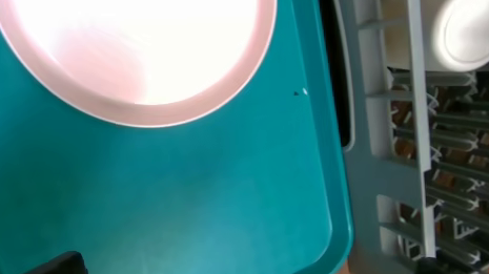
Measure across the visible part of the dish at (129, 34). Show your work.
Physical span ~ 17.2 cm
Edge pixels: (8, 44), (268, 44)
Span in pixels = 268 - 8 = 260 px
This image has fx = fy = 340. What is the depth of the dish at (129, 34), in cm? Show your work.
Distance from the camera = focal length * physical span / span in pixels = 340 * 17.2 / 260 = 22.5 cm
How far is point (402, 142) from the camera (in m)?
0.270
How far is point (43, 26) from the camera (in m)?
0.224
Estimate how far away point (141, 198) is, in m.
0.275
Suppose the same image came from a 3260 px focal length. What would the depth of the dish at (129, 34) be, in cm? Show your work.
Distance from the camera = focal length * physical span / span in pixels = 3260 * 17.2 / 260 = 215.7 cm
